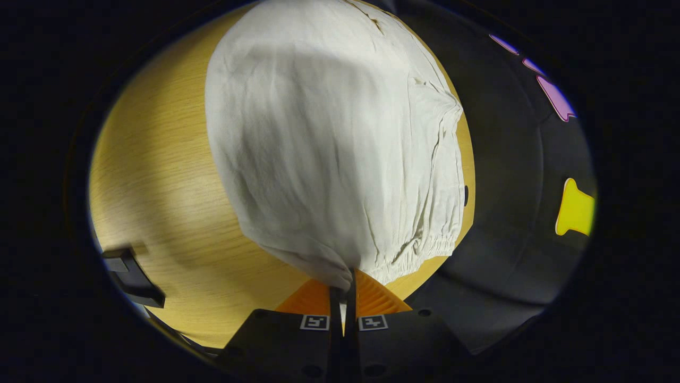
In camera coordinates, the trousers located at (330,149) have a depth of 12.4cm.
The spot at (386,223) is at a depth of 15.9cm.
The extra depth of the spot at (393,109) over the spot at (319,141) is 3.7cm.
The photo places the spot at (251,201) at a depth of 9.8cm.
